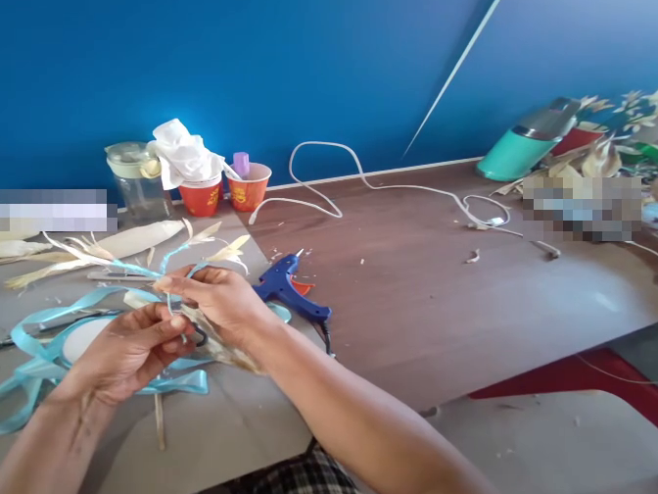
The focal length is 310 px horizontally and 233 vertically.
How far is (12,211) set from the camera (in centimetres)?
35.5

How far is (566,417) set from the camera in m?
1.13

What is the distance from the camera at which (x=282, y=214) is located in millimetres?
538

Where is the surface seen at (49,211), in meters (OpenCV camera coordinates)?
(-0.415, -0.073, 0.385)

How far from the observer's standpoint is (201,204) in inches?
18.72

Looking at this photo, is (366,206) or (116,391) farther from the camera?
(366,206)

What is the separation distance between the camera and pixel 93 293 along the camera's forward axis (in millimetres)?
328

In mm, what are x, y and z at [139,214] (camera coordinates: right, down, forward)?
(-294, -70, 437)

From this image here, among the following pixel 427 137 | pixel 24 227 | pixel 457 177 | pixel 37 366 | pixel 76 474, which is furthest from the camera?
pixel 457 177

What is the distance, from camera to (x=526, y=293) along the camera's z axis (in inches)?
19.70

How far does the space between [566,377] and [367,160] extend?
759mm

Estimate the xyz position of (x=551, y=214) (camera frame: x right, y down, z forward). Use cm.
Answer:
(40.2, -7.9, 72.3)

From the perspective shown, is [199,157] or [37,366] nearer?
[37,366]

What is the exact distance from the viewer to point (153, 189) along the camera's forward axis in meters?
0.41

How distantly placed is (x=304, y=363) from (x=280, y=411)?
0.09m

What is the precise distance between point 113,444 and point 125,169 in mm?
402

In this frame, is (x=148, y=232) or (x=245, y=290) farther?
(x=148, y=232)

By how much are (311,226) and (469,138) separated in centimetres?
44.9

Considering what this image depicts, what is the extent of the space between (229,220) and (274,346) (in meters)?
0.33

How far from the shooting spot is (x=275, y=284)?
389 mm

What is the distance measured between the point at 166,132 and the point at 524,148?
662 millimetres

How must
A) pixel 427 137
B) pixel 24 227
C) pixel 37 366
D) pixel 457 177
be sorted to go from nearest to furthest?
pixel 37 366
pixel 24 227
pixel 427 137
pixel 457 177

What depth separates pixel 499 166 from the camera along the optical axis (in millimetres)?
759
